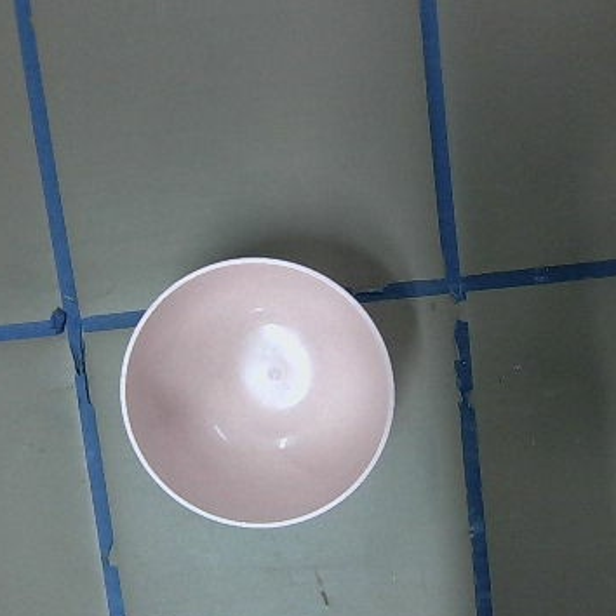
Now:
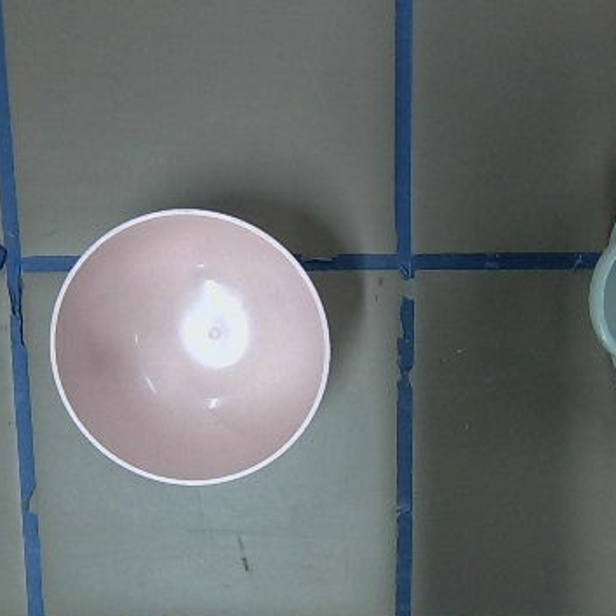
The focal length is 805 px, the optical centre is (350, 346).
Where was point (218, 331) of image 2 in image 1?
[279, 372]
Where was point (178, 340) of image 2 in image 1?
[241, 385]
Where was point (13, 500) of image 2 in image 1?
[93, 555]
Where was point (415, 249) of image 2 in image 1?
[463, 272]
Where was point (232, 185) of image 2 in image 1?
[278, 228]
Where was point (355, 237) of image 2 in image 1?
[404, 265]
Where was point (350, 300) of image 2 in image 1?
[405, 328]
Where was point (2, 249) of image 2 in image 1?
[62, 312]
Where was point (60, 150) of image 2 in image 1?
[109, 211]
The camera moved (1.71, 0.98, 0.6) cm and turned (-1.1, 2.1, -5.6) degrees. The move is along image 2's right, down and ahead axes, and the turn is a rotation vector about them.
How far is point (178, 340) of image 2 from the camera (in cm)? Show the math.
Same point in image 1: (241, 385)
Lens distortion: small
Without the rotation = (241, 385) rotated by (1.1, -2.1, 5.6) degrees = (208, 357)
Disparity in x = 208 - 178 = 30 px
Pixels from centre = 208 - 350 = -142 px
Depth = (focal length * move right - pixels from centre * move ahead) / disparity = (805 * 1.71 - (-142) * 0.6) / 30 = (1376.55 - (-85.2)) / 30 = 1461.75 / 30 = 48.7 cm
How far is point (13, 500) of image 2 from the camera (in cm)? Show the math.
Same point in image 1: (93, 555)
Lens distortion: small
Without the rotation = (93, 555) rotated by (1.1, -2.1, 5.6) degrees = (43, 514)
Disparity in x = 43 - 13 = 30 px
Pixels from centre = 43 - 350 = -307 px
Depth = (focal length * move right - pixels from centre * move ahead) / disparity = (805 * 1.71 - (-307) * 0.6) / 30 = (1376.55 - (-184.2)) / 30 = 1560.75 / 30 = 52.0 cm
